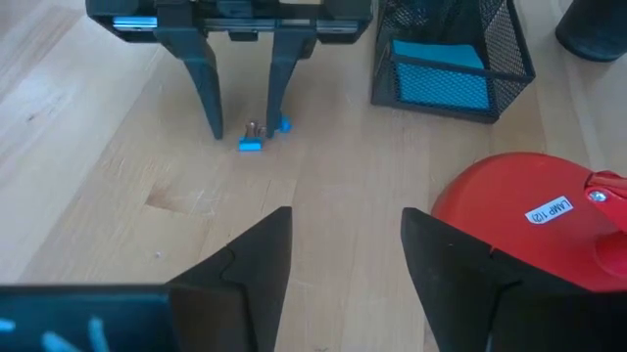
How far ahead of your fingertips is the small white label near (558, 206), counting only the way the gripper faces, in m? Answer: About 0.086 m.
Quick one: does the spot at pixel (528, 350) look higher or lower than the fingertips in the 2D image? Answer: Lower.
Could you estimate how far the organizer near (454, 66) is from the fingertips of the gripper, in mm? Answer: About 179 mm.
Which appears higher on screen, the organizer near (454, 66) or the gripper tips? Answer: The organizer near (454, 66).
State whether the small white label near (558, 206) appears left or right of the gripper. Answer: Right.
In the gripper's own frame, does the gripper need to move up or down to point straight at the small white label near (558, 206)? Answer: Down.
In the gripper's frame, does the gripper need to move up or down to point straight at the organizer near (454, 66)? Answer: Up.
